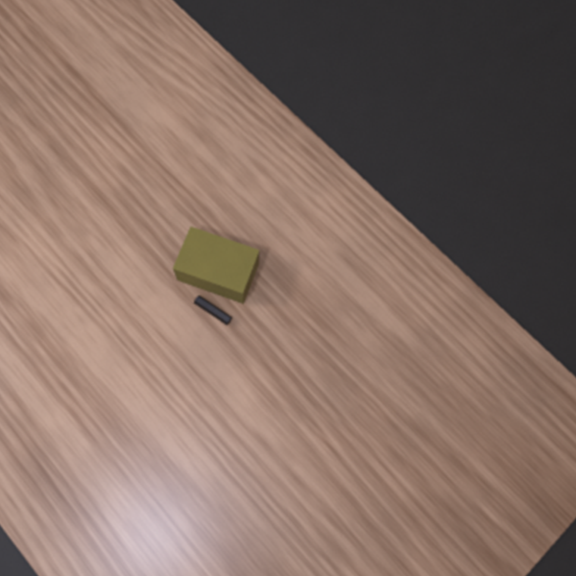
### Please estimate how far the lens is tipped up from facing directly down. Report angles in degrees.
16°

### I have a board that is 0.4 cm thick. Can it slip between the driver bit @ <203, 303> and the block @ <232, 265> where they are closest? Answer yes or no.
yes

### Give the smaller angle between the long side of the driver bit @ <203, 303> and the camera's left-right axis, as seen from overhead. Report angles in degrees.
33°

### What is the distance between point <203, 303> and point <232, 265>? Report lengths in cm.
4.1 cm

